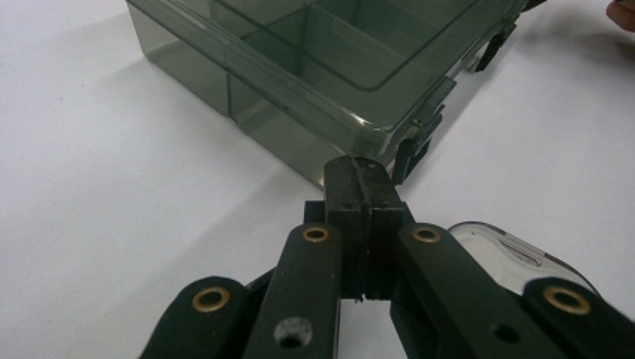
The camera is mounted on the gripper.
For the box wall seen at x=277, y=135 versus point x=36, y=317, the deeper object is the box wall seen at x=277, y=135.
The real-world distance between the box wall seen at x=277, y=135 and point x=373, y=261 is approximately 3 inches.
Relative to the camera, point x=373, y=261 sits at a depth of 3 inches.
The front-to-back separation from point x=259, y=234 back to point x=478, y=65 is 3 inches.
The distance from the camera to point x=500, y=153 is 7 inches.
